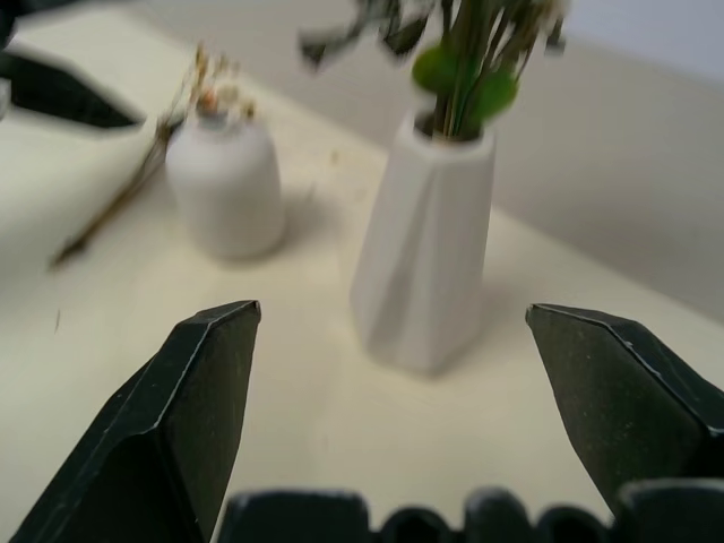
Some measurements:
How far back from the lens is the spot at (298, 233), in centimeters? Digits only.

35.0

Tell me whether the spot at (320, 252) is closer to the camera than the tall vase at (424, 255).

no

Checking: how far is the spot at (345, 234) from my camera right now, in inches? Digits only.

13.9

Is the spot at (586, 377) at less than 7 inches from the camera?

yes

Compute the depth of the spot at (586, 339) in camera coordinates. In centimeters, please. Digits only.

8.0

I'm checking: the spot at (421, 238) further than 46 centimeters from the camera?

no

